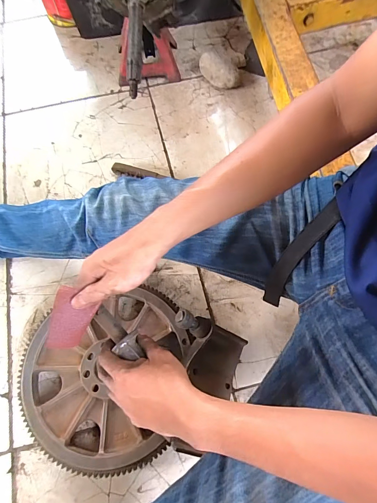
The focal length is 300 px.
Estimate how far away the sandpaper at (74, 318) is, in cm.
34.3
